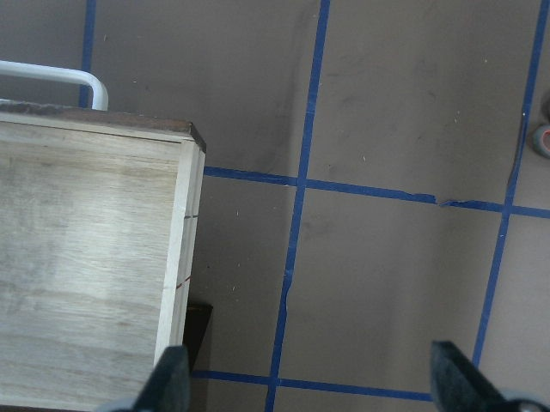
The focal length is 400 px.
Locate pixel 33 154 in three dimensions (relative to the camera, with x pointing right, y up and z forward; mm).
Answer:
(-201, 45, 330)

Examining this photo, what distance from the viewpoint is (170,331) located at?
0.29 metres

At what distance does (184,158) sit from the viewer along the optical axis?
293 mm

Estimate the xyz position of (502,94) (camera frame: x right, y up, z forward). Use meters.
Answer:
(0.248, 0.124, 0.437)

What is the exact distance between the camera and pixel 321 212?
0.45 meters

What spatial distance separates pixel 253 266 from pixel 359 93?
22.5 cm

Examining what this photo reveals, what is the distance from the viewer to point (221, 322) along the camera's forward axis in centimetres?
46.2

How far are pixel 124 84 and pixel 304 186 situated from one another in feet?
0.73

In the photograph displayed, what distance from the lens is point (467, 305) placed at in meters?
0.47

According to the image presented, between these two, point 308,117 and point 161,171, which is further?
point 308,117

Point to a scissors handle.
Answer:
(541, 139)

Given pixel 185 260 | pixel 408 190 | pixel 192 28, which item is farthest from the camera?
pixel 408 190

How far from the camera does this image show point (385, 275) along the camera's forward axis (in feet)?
1.51

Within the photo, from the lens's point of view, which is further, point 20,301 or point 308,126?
point 308,126

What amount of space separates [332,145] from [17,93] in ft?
1.12

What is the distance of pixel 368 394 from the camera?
479 millimetres

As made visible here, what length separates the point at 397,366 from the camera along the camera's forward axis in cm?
47.5

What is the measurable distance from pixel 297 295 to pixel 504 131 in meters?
0.30
